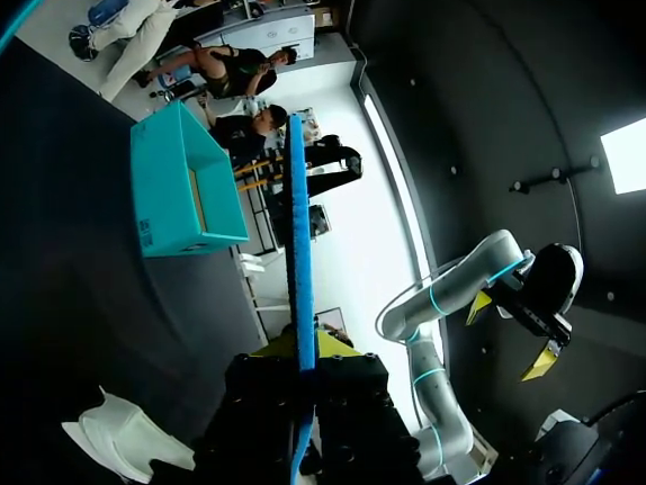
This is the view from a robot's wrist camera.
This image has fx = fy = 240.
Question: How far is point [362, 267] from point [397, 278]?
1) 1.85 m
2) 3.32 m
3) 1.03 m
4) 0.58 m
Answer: 4) 0.58 m

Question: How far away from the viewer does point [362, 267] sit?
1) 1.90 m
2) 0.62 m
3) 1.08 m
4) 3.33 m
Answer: 4) 3.33 m

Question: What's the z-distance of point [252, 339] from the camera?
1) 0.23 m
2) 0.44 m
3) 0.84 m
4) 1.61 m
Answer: 3) 0.84 m

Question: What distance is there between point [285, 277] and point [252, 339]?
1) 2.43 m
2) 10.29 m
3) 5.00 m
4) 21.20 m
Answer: 1) 2.43 m

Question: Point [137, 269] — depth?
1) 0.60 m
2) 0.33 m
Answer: 2) 0.33 m

